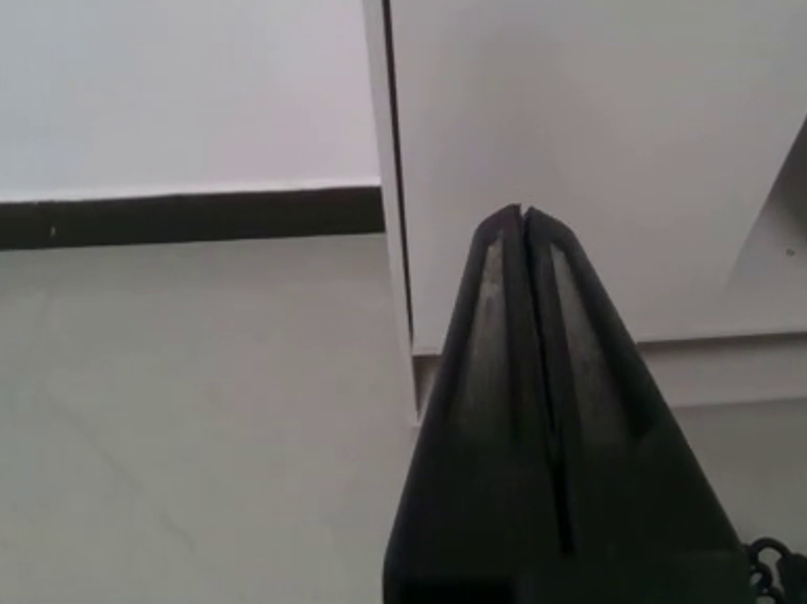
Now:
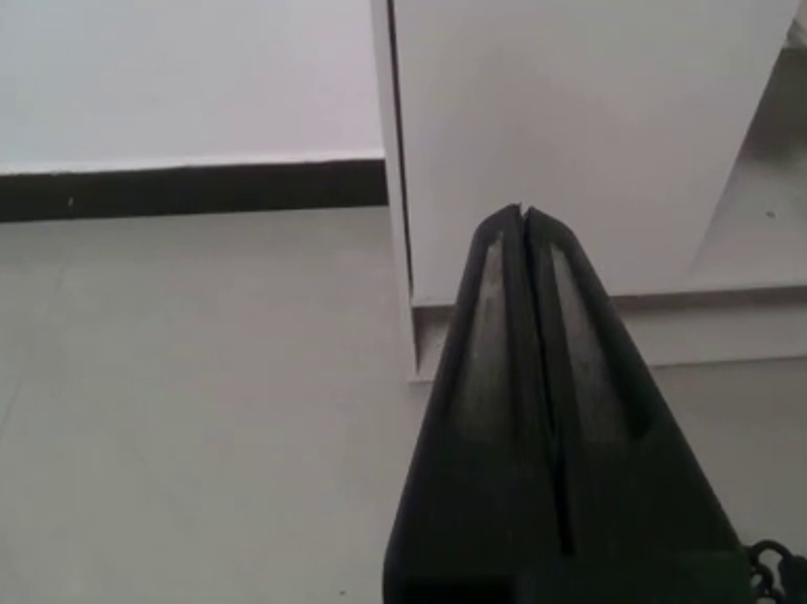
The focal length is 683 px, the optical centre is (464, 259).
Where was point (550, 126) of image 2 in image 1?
[566, 177]
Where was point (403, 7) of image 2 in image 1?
[407, 54]
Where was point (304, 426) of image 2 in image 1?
[298, 475]
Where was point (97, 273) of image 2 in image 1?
[81, 306]
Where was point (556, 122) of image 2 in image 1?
[573, 172]
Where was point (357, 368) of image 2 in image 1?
[354, 411]
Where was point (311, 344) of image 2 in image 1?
[305, 385]
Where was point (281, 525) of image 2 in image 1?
[273, 585]
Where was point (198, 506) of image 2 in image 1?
[184, 563]
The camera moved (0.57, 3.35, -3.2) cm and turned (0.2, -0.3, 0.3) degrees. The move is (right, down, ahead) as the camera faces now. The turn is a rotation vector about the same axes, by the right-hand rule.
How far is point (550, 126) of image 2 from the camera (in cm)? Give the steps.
Same point in image 1: (566, 177)
Lens distortion: small
Without the rotation = (566, 177) rotated by (-0.2, 0.3, -0.3) degrees = (569, 179)
Disparity in y = 179 - 126 = 53 px
Pixels from centre = 179 - 259 = -80 px
Depth = (focal length · move down - pixels from centre · move ahead) / disparity = (683 · 3.35 - (-80) · (-3.2)) / 53 = (2288.05 - 256) / 53 = 2032.05 / 53 = 38.3 cm
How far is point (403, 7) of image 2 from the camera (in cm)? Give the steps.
Same point in image 1: (407, 54)
Lens distortion: small
Without the rotation = (407, 54) rotated by (-0.2, 0.3, -0.3) degrees = (410, 57)
Disparity in y = 57 - 7 = 50 px
Pixels from centre = 57 - 259 = -202 px
Depth = (focal length · move down - pixels from centre · move ahead) / disparity = (683 · 3.35 - (-202) · (-3.2)) / 50 = (2288.05 - 646.4) / 50 = 1641.65 / 50 = 32.8 cm
